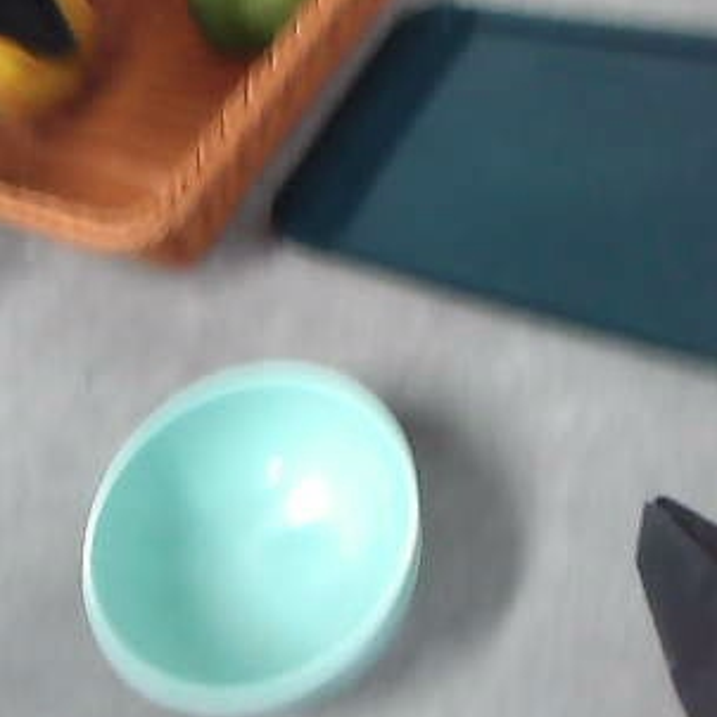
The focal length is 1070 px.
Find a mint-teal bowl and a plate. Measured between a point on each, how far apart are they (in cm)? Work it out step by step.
Mint-teal bowl: pixel (255, 537), depth: about 40.4 cm
Plate: pixel (632, 186), depth: about 44.3 cm
Offset across the image: about 20.7 cm
Depth offset = 44.3 - 40.4 = 3.9 cm
Distance = sqrt(offset across the image^2 + depth offset^2) = sqrt(20.7^2 + 3.9^2) = 21.1 cm
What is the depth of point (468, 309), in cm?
44.3
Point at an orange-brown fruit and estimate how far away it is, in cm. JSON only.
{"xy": [27, 74], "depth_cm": 56.0}
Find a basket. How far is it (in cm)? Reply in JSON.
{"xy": [179, 70], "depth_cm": 59.4}
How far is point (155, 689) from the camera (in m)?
0.338
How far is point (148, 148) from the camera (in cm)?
56.5
